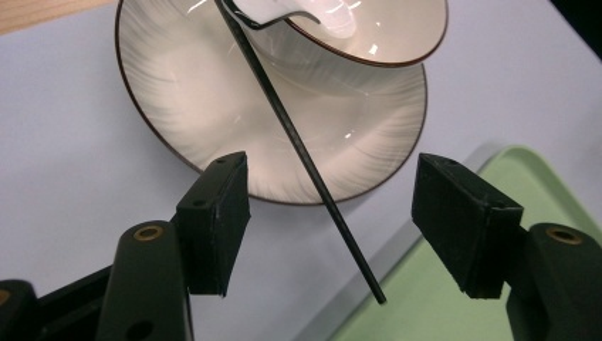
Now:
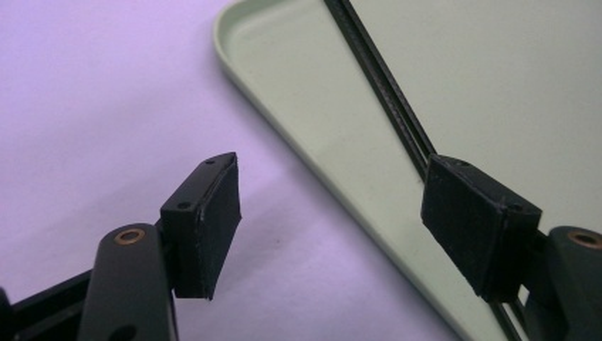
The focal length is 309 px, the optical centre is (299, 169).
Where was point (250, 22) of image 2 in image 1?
out of view
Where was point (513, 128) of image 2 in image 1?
out of view
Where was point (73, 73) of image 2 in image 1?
out of view
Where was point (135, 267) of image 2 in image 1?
on the gripper
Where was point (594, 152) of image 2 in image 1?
out of view
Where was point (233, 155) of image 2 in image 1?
on the gripper
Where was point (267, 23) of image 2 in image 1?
out of view
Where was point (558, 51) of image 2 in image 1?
out of view
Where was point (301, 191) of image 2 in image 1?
out of view
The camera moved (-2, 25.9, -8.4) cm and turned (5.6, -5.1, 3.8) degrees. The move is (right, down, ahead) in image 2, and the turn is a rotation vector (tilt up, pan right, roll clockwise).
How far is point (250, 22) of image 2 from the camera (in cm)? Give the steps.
In image 1: out of view, so can't triangulate
Depth by eye ~ 17.9 cm
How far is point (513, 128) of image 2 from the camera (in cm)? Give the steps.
In image 1: out of view, so can't triangulate
Depth by eye ~ 19.2 cm
